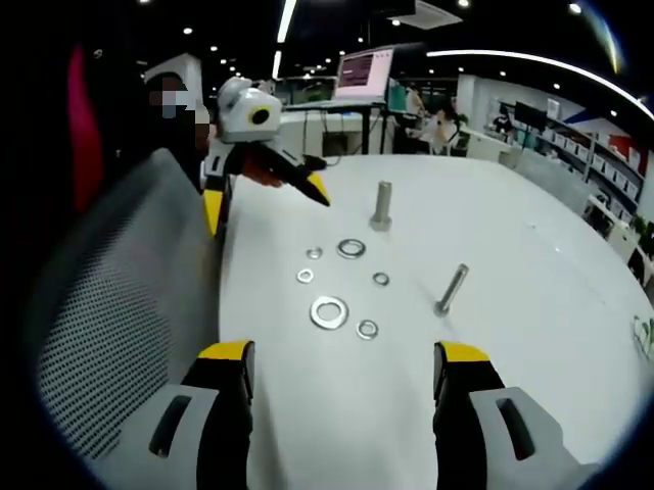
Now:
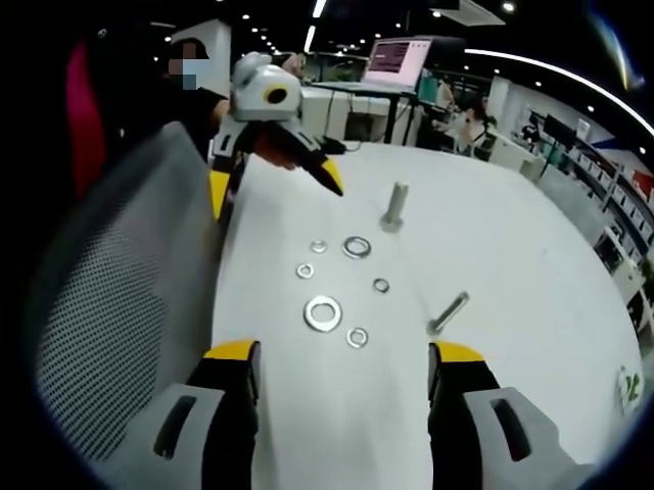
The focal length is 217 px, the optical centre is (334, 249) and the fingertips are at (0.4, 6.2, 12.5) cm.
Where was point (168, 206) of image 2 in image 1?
[164, 228]
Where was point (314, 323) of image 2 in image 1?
[321, 322]
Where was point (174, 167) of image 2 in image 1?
[166, 192]
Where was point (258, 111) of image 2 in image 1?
[243, 133]
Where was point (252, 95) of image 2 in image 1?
[237, 117]
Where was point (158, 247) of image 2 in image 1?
[158, 268]
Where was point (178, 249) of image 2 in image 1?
[177, 268]
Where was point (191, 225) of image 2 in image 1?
[187, 247]
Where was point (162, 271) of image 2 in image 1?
[163, 290]
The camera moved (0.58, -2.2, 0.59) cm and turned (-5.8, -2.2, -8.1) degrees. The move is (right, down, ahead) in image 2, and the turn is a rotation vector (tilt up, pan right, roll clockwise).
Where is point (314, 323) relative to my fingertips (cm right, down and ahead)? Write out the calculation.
Match in image 1: (321, 322)
Lens distortion: small
Corrected for the turn = (321, 322) rotated by (5.8, 2.2, 8.1) degrees = (321, 296)
Shift in y = 296 - 323 = -27 px
Pixels from centre = 296 - 249 = 47 px
Depth = (focal length · move down - pixels from centre · move ahead) / shift = (217 · (-2.2) - 47 · 0.59) / (-27) = (-477.4 - 27.73) / (-27) = -505.13 / (-27) = 18.7 cm
Right of the camera ≈ -1.7 cm
Down from the camera ≈ 6.7 cm
From the fingertips = (right, down, depth) - fingertips = (-1.7, 6.7, 18.7) - (0.4, 6.2, 12.5) = (-2.1, 0.5, 6.2) cm
Between the fingers? no
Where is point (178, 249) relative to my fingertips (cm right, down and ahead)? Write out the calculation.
Match in image 1: (177, 268)
Lens distortion: significant, but it mostly cancels in the depth
Corrected for the turn = (177, 268) rotated by (5.8, 2.2, 8.1) degrees = (190, 225)
Shift in y = 225 - 249 = -24 px
Pixels from centre = 225 - 249 = -24 px
Depth = (focal length · move down - pixels from centre · move ahead) / shift = (217 · (-2.2) - (-24) · 0.59) / (-24) = (-477.4 - (-14.16)) / (-24) = -463.24 / (-24) = 19.3 cm
Right of the camera ≈ -17.0 cm
Down from the camera ≈ 0.0 cm
From the fingertips = (right, down, depth) - fingertips = (-17.0, 0.0, 19.3) - (0.4, 6.2, 12.5) = (-17.4, -6.2, 6.8) cm
Between the fingers? no
